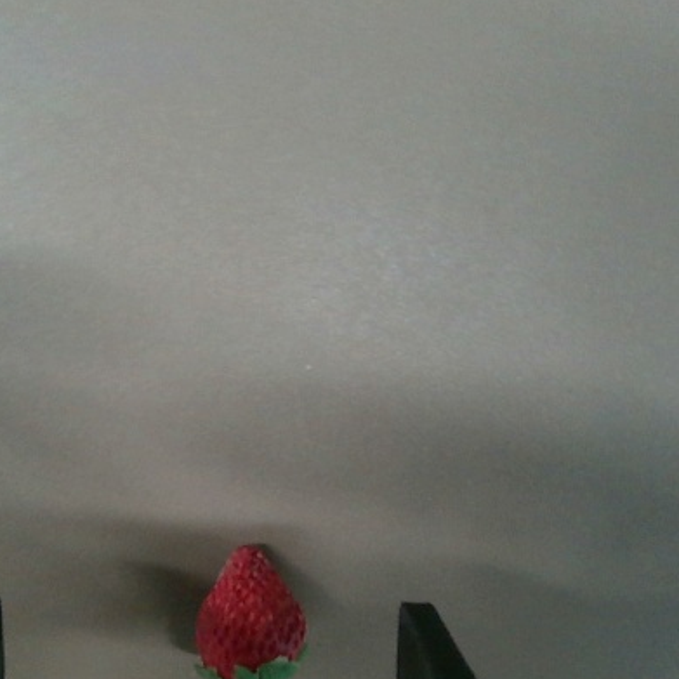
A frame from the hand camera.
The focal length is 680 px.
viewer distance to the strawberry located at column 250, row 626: 6.9 inches
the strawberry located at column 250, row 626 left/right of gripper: Right
